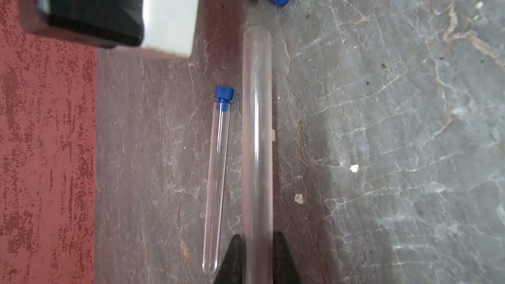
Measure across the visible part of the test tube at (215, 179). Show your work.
Actual size ~ 16.6 cm
Opposite edges: (207, 274), (224, 86)
Apparent size = sqrt((224 - 207)**2 + (274 - 86)**2) = 189 px
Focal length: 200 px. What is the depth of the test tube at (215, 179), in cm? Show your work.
Distance from the camera = focal length * actual size / apparent size = 200 * 16.6 / 189 = 17.6 cm
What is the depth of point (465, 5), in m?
0.096
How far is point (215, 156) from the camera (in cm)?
20.1
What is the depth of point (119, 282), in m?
0.345
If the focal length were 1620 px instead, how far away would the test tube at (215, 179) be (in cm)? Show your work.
Distance from the camera = focal length * actual size / apparent size = 1620 * 16.6 / 189 = 142.3 cm
